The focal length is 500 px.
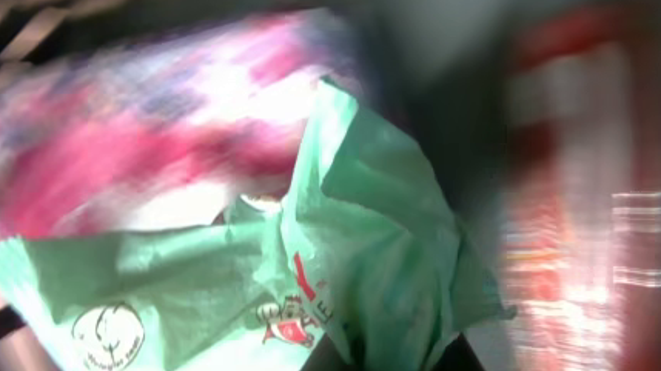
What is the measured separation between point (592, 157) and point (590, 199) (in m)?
0.02

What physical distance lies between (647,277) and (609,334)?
31 millimetres

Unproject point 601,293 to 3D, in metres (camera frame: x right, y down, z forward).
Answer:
(0.121, 0.048, 0.212)

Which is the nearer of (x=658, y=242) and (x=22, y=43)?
(x=22, y=43)

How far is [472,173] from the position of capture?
0.21m

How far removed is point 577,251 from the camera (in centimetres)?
20.9

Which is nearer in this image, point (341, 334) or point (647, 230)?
point (341, 334)

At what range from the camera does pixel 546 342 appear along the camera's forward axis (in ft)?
0.72

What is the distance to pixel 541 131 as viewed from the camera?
200 millimetres

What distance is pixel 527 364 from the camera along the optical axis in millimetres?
222

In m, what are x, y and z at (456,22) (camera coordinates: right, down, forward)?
(0.050, -0.065, 0.194)

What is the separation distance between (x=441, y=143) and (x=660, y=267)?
0.11m

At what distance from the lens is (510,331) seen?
0.22 meters

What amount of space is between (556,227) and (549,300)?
34 mm

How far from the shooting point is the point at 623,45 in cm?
19.0

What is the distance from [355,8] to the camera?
0.650 ft

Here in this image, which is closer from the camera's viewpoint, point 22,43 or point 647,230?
point 22,43

